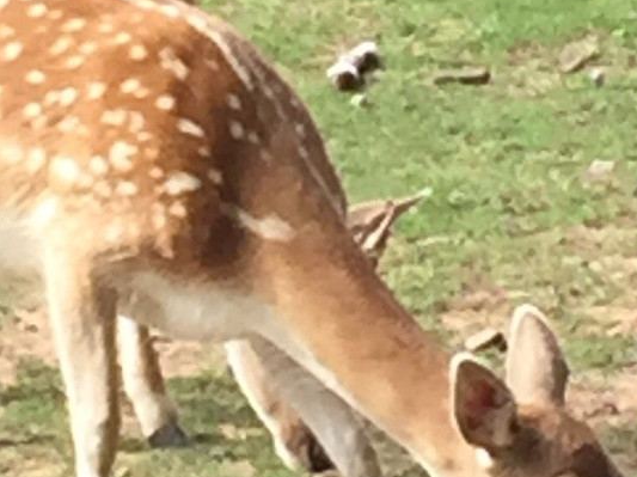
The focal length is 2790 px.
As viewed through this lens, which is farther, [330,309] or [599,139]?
[599,139]

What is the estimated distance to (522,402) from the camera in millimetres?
4288

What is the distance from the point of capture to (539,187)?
23.5 feet

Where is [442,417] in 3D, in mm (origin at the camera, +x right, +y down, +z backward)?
(192, 277, -4321)

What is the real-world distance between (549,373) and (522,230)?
8.32 ft

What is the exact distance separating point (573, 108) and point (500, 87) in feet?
0.96

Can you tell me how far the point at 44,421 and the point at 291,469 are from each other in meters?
0.62

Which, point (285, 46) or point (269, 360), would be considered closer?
point (269, 360)

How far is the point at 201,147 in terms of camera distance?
14.9 feet

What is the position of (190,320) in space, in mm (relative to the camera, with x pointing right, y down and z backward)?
(-210, 136, -4586)

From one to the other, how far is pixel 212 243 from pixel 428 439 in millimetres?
483

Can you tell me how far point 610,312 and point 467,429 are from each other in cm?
221

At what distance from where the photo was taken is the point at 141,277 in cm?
455

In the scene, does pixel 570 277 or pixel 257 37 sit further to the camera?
pixel 257 37

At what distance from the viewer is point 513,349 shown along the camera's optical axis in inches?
174

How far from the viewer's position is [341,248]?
451 centimetres

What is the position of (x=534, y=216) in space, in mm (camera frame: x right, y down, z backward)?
(538, -54, -6948)

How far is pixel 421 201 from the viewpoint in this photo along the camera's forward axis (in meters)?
6.73

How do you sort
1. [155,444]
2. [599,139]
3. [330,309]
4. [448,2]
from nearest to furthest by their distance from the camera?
[330,309], [155,444], [599,139], [448,2]

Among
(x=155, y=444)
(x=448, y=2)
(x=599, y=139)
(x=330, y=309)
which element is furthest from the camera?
(x=448, y=2)

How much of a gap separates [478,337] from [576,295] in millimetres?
433

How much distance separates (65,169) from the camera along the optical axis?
4.58 meters

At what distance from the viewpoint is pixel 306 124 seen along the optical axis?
15.6ft
